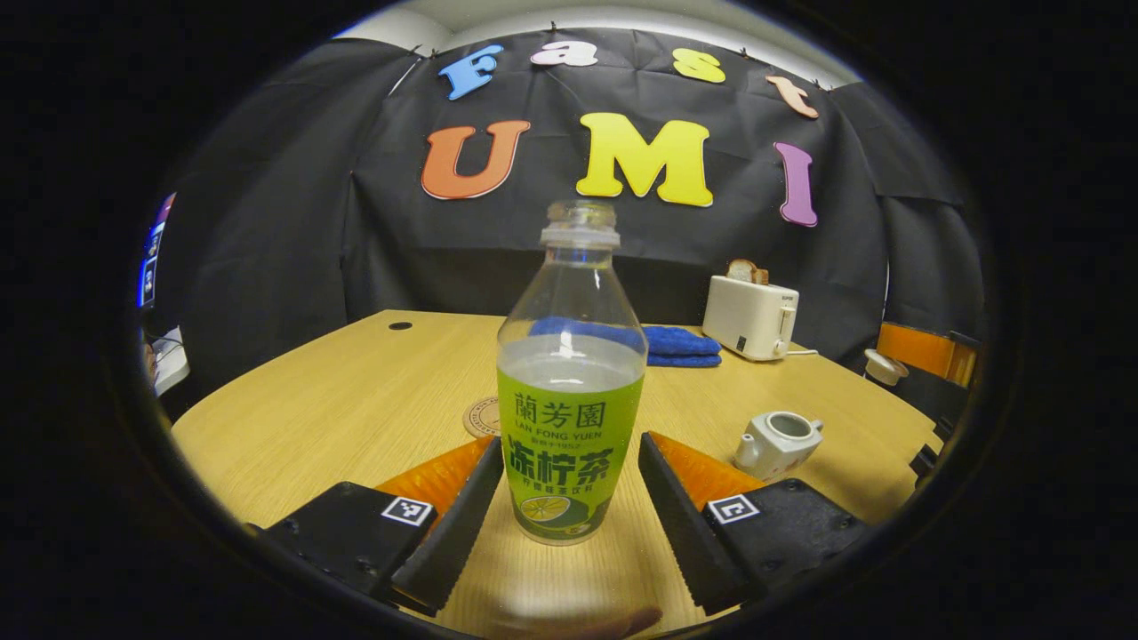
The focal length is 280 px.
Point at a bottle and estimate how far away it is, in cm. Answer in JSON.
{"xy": [571, 391], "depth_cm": 9.4}
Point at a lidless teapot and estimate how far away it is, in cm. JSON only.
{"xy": [776, 443], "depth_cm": 13.8}
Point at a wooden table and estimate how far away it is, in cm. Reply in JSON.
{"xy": [356, 400], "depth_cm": 24.9}
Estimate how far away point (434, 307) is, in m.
0.656
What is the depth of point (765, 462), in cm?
14.2
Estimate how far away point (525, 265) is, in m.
0.623
